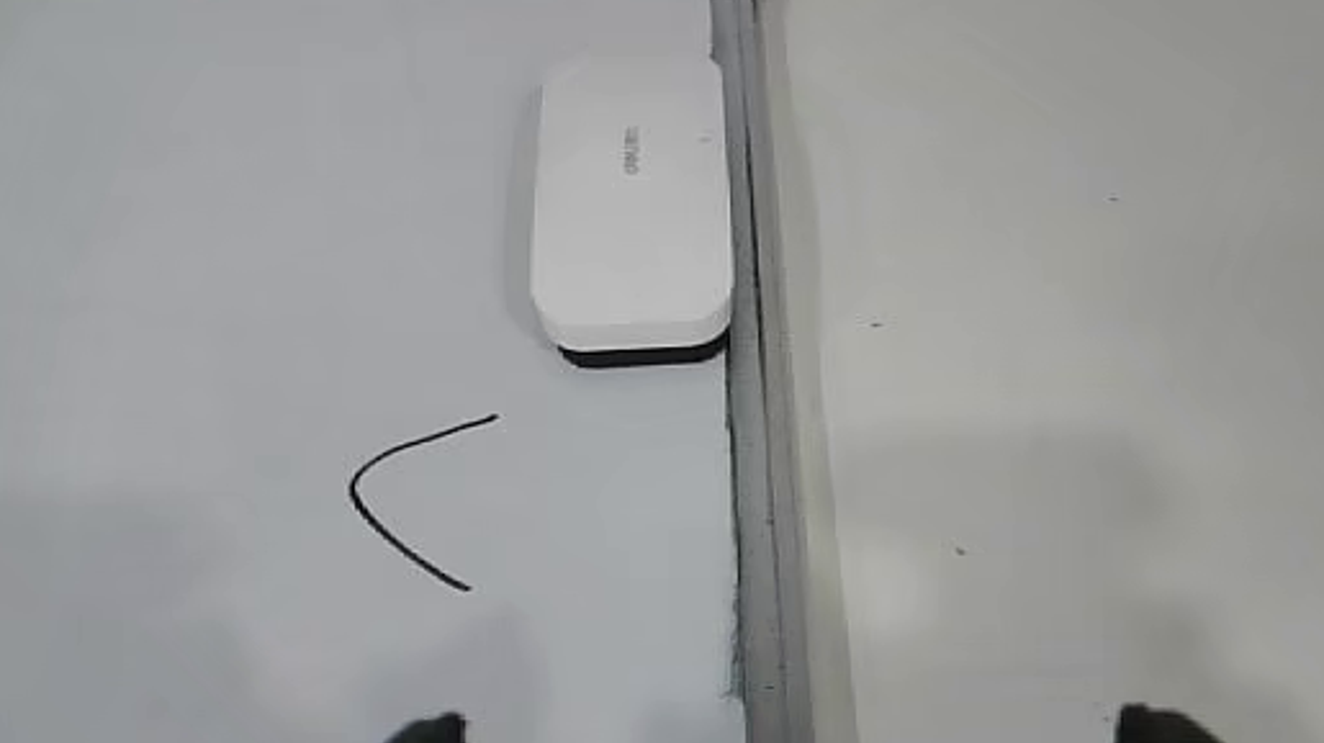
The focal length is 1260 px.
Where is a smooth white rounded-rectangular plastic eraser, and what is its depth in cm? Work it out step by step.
Pixel: (631, 206)
Opposite edges: (536, 210), (728, 210)
Size in pixels = 728 - 536 = 192 px
Physical size ~ 6.1 cm
Distance from the camera = focal length * physical size / size in pixels = 1260 * 6.1 / 192 = 40.0 cm
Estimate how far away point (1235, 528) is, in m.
0.38
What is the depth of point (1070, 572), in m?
0.37
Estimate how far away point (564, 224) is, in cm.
39.3
